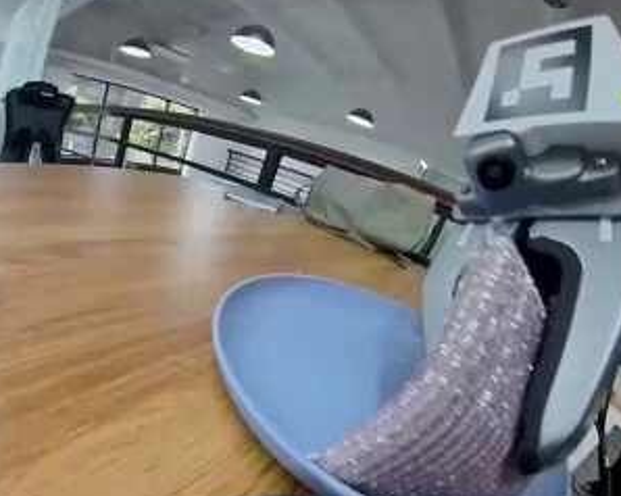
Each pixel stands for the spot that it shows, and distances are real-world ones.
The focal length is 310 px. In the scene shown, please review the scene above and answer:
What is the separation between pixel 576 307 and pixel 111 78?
23.881ft

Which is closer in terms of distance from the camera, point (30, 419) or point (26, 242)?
point (30, 419)

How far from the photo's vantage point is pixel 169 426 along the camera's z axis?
4.79 inches

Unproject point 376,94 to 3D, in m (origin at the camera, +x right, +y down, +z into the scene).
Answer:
(1.156, -2.799, 5.699)

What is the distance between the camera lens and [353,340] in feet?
0.837

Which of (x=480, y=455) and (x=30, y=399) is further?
(x=30, y=399)

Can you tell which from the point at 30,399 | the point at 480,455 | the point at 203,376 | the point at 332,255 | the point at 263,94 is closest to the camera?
the point at 480,455

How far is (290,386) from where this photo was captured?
17.4cm

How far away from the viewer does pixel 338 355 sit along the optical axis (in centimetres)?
23.0

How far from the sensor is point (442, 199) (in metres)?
0.969

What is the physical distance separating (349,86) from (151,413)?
649.9cm

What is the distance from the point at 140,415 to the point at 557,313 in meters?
0.181

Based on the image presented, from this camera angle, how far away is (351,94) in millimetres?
5859

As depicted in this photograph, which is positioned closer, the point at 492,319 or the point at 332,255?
the point at 492,319

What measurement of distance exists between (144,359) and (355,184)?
0.785m

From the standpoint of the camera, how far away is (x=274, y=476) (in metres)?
0.113

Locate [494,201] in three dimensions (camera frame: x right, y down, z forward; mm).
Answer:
(89, -27, 147)

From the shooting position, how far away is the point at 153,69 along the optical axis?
573.7cm

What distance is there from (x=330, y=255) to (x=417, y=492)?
0.510 metres

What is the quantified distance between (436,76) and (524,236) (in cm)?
589.1

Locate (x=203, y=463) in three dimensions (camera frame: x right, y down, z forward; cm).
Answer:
(-4.7, 9.0, 10.8)

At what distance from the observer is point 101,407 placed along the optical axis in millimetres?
117

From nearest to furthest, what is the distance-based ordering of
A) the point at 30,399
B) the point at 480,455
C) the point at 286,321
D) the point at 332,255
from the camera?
the point at 480,455 < the point at 30,399 < the point at 286,321 < the point at 332,255
